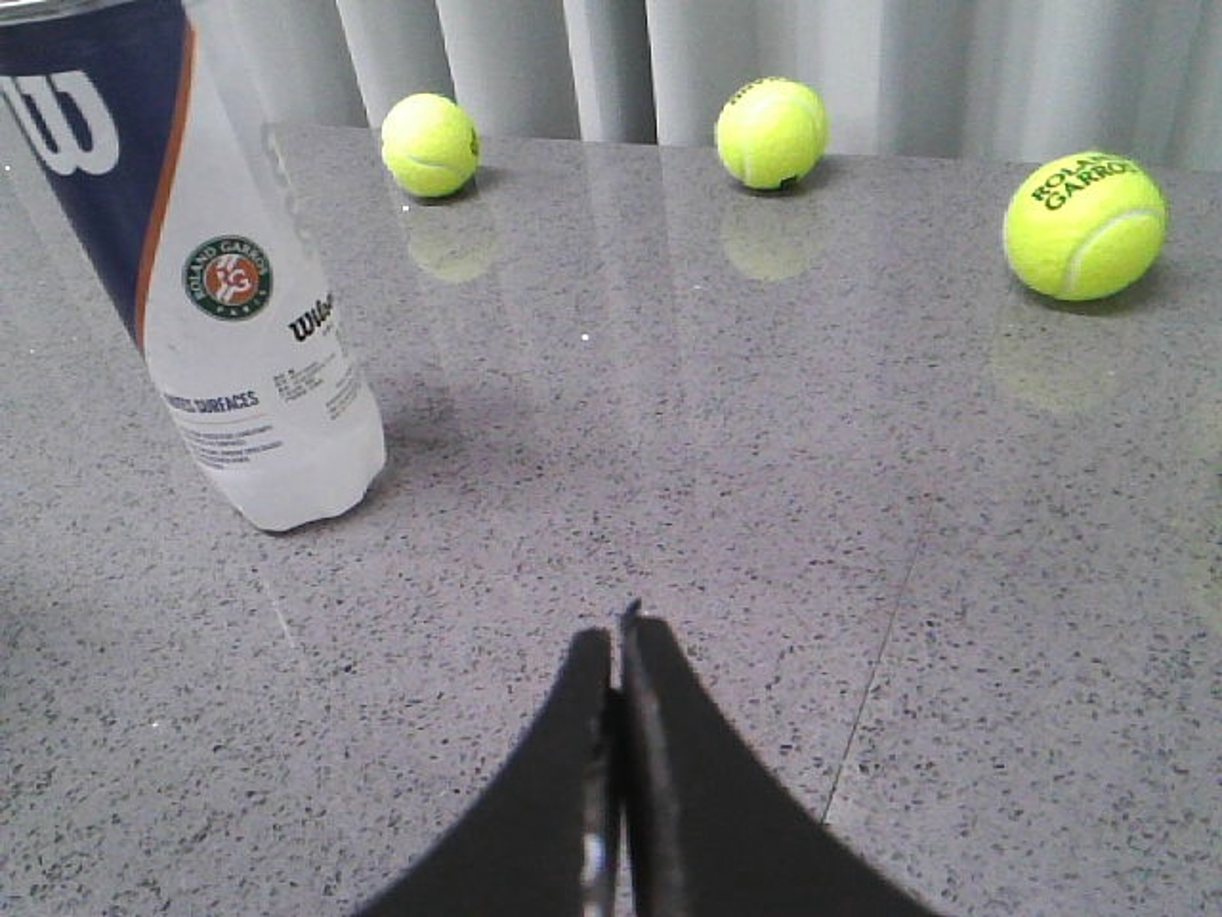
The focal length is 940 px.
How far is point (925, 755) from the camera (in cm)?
27.2
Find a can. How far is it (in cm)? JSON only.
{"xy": [218, 323], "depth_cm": 32.1}
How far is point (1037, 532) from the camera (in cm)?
33.6
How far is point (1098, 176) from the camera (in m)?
0.42
